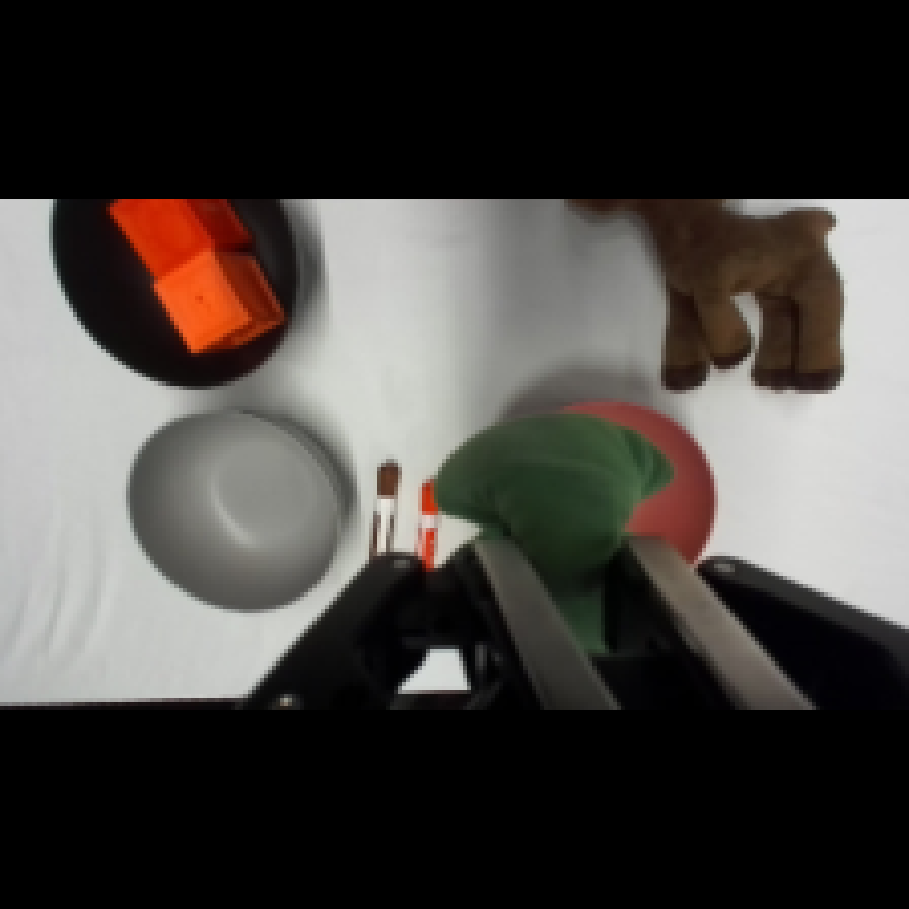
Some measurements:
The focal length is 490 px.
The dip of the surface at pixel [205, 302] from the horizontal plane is 3°.
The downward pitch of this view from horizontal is 74°.
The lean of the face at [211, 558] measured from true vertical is 32°.
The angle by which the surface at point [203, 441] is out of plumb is 31°.
